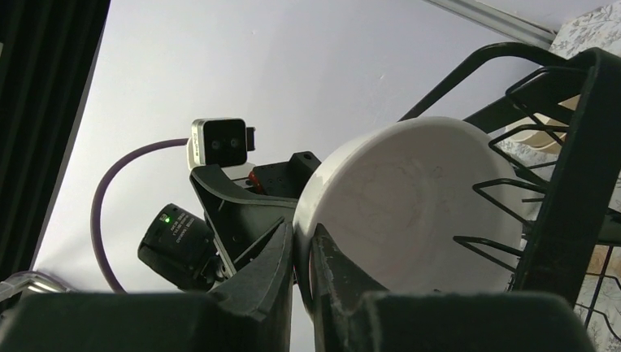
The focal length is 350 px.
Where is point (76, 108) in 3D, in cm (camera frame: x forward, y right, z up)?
(216.5, -145.9, 42.1)

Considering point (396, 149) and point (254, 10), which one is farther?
point (254, 10)

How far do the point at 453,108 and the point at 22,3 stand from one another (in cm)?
201.0

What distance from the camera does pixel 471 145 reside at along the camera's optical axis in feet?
0.535

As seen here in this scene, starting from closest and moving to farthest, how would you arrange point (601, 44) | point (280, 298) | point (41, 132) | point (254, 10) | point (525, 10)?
point (280, 298)
point (601, 44)
point (525, 10)
point (254, 10)
point (41, 132)

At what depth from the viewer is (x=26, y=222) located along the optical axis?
7.541ft

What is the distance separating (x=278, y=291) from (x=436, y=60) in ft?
2.607

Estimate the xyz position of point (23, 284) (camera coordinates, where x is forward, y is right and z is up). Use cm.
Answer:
(85.0, -71.7, -27.0)

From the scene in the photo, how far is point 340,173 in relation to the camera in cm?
14.2

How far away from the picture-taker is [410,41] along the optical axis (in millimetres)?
769

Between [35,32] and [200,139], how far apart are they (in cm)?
209.9

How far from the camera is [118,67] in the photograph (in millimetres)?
823

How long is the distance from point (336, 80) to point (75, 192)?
0.708 meters

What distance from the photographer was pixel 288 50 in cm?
79.1

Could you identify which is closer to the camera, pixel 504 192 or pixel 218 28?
pixel 504 192

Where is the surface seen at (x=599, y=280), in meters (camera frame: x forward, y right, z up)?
(0.362, 0.300, -0.109)

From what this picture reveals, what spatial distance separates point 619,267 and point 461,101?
50.0cm

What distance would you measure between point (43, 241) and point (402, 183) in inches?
41.65

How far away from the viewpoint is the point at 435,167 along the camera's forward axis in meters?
0.174

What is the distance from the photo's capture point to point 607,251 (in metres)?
0.370

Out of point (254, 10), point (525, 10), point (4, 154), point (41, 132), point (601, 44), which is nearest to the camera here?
point (601, 44)

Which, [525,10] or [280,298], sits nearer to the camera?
[280,298]

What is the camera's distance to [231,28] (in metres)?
0.792
